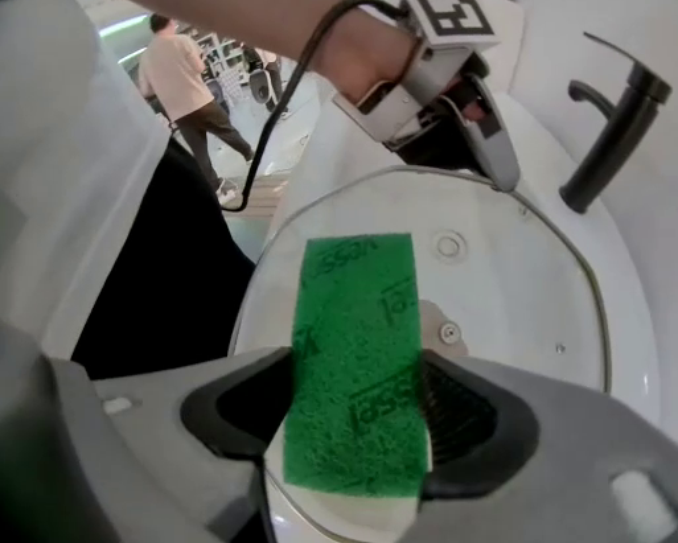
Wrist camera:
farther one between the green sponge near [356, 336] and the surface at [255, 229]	The surface at [255, 229]
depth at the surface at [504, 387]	1.7 in
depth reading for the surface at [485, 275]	9.5 in
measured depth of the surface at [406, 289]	3.6 in
